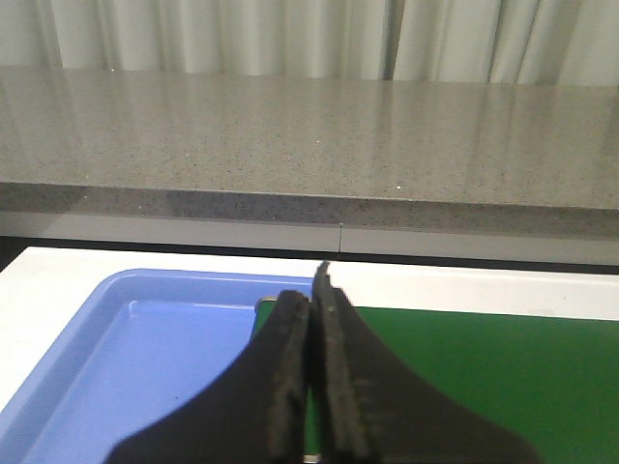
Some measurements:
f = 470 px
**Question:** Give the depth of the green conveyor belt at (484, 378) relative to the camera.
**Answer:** In this image, the depth of the green conveyor belt at (484, 378) is roughly 14.2 inches.

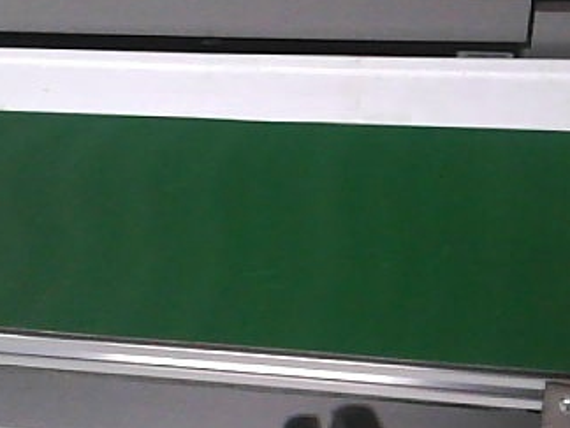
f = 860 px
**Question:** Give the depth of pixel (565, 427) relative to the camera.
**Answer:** In this image, the depth of pixel (565, 427) is roughly 13.0 inches.

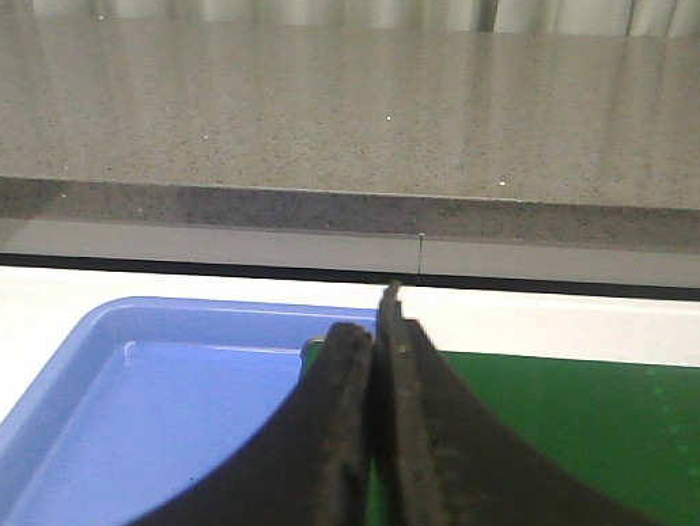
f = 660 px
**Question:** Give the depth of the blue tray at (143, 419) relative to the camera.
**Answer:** In this image, the depth of the blue tray at (143, 419) is roughly 18.7 inches.

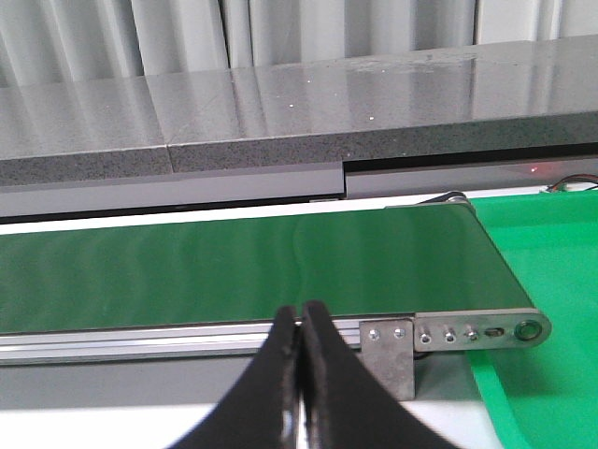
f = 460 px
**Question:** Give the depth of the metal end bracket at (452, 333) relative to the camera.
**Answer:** In this image, the depth of the metal end bracket at (452, 333) is roughly 11.4 inches.

